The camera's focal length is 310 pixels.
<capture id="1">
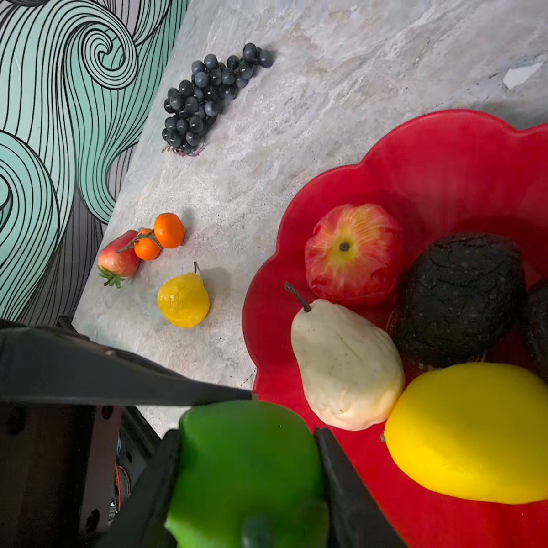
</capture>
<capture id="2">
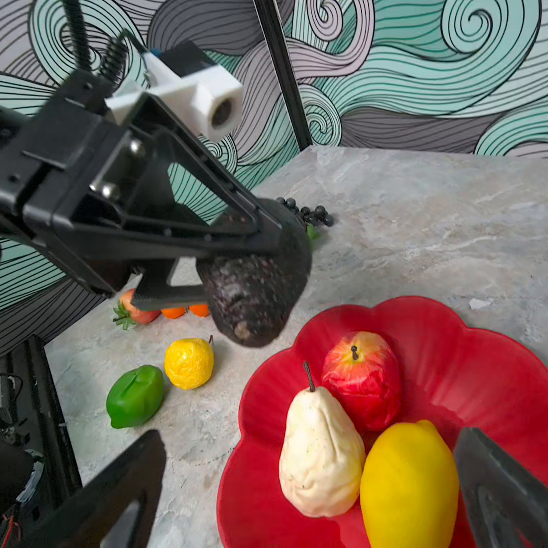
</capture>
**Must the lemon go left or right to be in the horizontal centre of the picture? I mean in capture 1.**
left

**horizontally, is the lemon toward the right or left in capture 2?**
left

